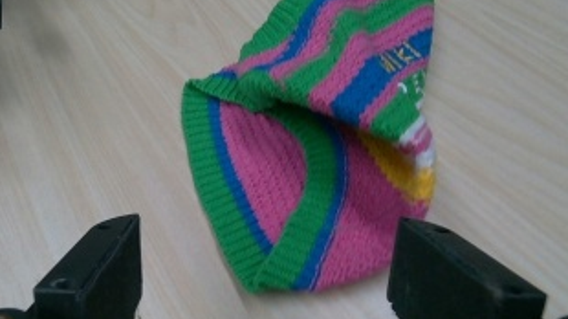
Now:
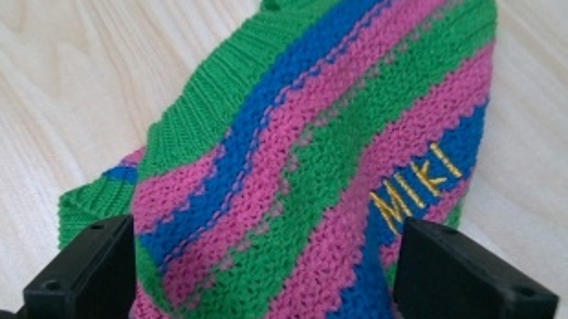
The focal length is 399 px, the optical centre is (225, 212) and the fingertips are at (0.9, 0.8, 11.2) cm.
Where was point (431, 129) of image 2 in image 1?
[402, 34]
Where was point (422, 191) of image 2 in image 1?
[400, 61]
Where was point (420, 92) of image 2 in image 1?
[395, 19]
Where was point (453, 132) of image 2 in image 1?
[414, 36]
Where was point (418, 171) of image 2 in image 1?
[397, 53]
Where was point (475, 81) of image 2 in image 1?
[423, 16]
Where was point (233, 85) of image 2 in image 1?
[293, 8]
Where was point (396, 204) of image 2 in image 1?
[386, 64]
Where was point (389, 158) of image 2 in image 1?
[381, 44]
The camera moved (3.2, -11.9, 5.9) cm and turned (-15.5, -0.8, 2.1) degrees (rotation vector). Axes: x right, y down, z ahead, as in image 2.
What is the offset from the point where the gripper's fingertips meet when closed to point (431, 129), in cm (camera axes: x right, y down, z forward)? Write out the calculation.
Same point in image 1: (402, 34)
Lens distortion: small
Without the rotation = (402, 34) rotated by (15.5, 0.8, -2.1) degrees = (433, -128)
Disparity in y = -128 - 129 = -257 px
Pixels from centre = -128 - 212 = -340 px
Depth = (focal length * move down - pixels from centre * move ahead) / disparity = (399 * (-11.9) - (-340) * 5.9) / (-257) = (-4748.1 - (-2006)) / (-257) = -2742.1 / (-257) = 10.7 cm
Right of the camera = (x - centre x) * depth / focal length = (431 - 225) * 10.7 / 399 = 5.5 cm
Down from the camera = (y - centre y) * depth / focal length = (129 - 212) * 10.7 / 399 = -2.2 cm
Offset = (right, down, depth) - fingertips = (5.5, -2.2, 10.7) - (0.9, 0.8, 11.2) = (4.6, -3.0, -0.5) cm
If I closed now, would that point be between the fingertips? no
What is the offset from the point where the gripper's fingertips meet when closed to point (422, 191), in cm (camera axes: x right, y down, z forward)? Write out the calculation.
Same point in image 1: (400, 61)
Lens distortion: small
Without the rotation = (400, 61) rotated by (15.5, 0.8, -2.1) degrees = (427, -90)
Disparity in y = -90 - 191 = -281 px
Pixels from centre = -90 - 212 = -302 px
Depth = (focal length * move down - pixels from centre * move ahead) / disparity = (399 * (-11.9) - (-302) * 5.9) / (-281) = (-4748.1 - (-1781.8)) / (-281) = -2966.3 / (-281) = 10.6 cm
Right of the camera = (x - centre x) * depth / focal length = (422 - 225) * 10.6 / 399 = 5.2 cm
Down from the camera = (y - centre y) * depth / focal length = (191 - 212) * 10.6 / 399 = -0.6 cm
Offset = (right, down, depth) - fingertips = (5.2, -0.6, 10.6) - (0.9, 0.8, 11.2) = (4.3, -1.4, -0.6) cm
If I closed now, would that point be between the fingertips? maybe
